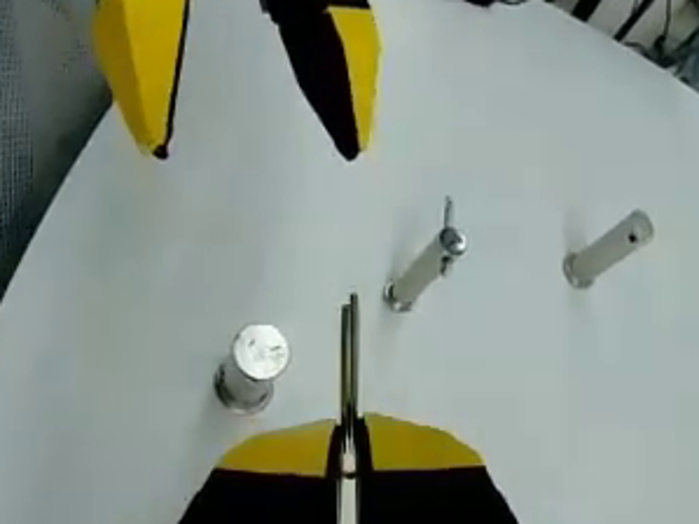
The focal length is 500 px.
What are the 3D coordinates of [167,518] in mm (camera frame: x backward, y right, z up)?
(-178, -74, -110)

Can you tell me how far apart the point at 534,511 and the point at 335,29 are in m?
0.243

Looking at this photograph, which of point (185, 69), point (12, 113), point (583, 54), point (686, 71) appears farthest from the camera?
point (686, 71)

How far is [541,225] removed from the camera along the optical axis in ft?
1.018

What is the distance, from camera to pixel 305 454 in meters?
0.091

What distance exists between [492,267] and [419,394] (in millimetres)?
91

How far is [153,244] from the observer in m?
0.229

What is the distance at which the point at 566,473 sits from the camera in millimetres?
238

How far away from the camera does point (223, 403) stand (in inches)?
8.17

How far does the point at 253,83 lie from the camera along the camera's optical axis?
292 mm

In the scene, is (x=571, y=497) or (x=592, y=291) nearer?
(x=571, y=497)

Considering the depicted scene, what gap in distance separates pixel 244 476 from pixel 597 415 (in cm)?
25.0

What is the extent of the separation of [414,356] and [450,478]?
0.162 meters

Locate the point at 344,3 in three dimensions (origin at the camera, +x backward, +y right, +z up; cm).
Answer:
(-14.0, -0.1, 8.1)

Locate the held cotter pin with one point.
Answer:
(347, 368)

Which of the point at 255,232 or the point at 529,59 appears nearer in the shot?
the point at 255,232

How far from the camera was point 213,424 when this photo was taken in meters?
0.202

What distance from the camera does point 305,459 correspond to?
0.290ft
